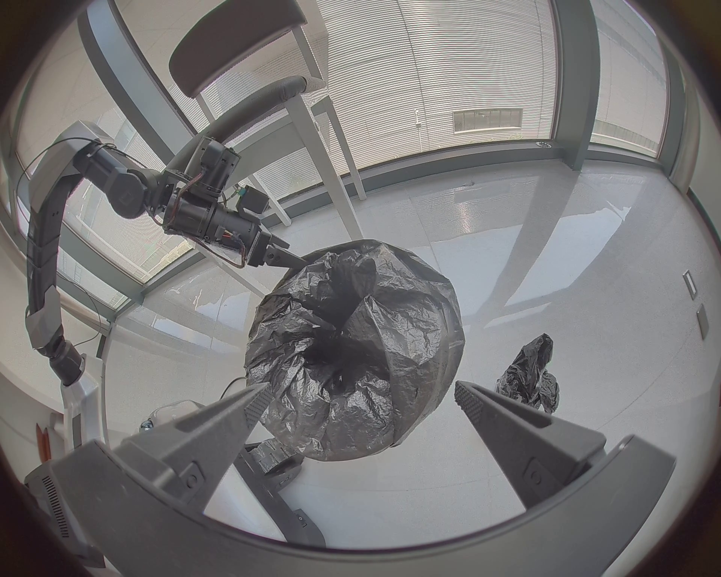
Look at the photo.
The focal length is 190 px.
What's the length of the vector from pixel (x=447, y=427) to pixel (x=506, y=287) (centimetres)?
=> 32.9 centimetres
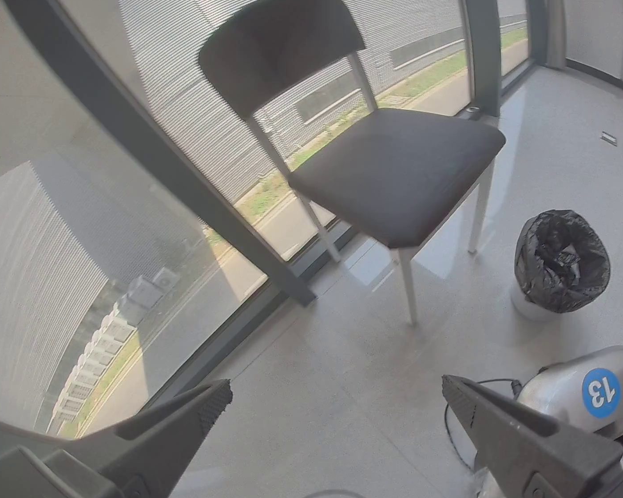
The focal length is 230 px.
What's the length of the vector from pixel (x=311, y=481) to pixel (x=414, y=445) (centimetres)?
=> 31.3 centimetres
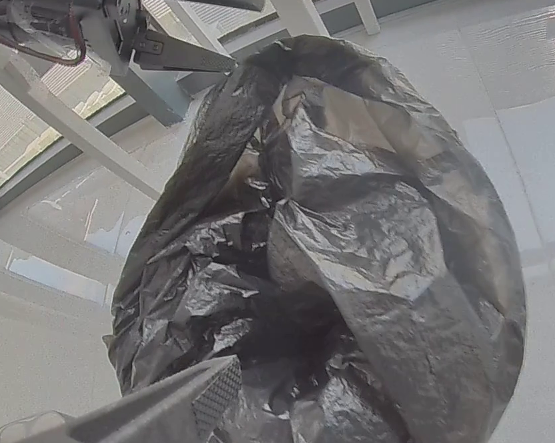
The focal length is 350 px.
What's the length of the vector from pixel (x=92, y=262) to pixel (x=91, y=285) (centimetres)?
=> 6.0 centimetres
